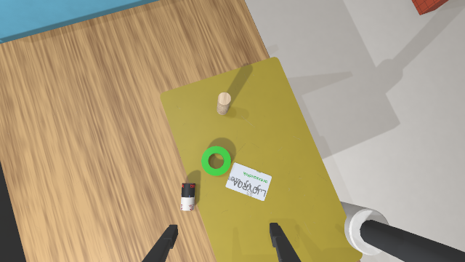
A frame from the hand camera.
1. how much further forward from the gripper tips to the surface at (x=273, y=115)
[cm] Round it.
~36 cm.
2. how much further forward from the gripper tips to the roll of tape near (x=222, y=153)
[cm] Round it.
~30 cm.
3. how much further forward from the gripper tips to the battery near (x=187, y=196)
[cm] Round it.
~26 cm.
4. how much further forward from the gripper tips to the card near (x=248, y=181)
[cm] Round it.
~30 cm.
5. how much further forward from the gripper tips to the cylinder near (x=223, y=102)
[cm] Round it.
~28 cm.
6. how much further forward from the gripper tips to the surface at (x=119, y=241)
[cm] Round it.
~24 cm.
